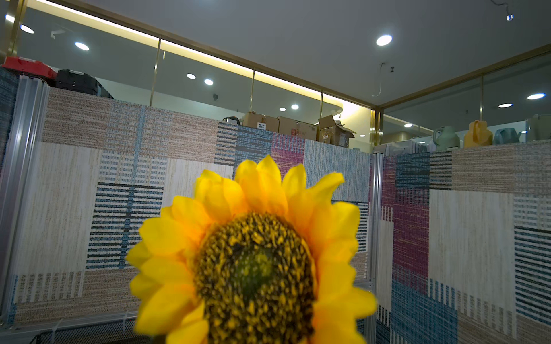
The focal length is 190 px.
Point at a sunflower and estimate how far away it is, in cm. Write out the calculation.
Pixel: (242, 257)
Endpoints: (131, 249), (356, 249)
Size in the image = 356 − 131 = 225 px
Actual size ≈ 8.8 cm
Distance from the camera = focal length × actual size ÷ size in the image = 190 × 8.8 ÷ 225 = 7.4 cm
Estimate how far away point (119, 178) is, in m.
0.53
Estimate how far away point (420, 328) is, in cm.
71.2
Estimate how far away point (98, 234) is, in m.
0.51
